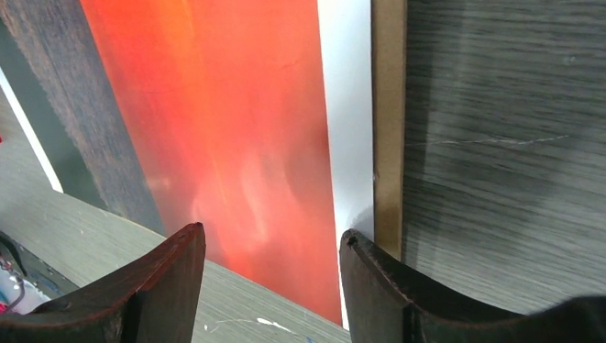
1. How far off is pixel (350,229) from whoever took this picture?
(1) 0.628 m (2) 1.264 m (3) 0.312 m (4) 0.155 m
4
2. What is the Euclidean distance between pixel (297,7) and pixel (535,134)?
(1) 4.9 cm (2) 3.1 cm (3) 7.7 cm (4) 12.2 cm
3
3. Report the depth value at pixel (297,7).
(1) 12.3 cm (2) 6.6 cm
1
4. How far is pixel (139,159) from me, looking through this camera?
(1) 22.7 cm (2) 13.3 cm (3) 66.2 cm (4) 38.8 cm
1
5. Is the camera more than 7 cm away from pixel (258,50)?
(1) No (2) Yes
2
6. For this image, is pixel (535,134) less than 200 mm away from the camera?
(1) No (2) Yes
2
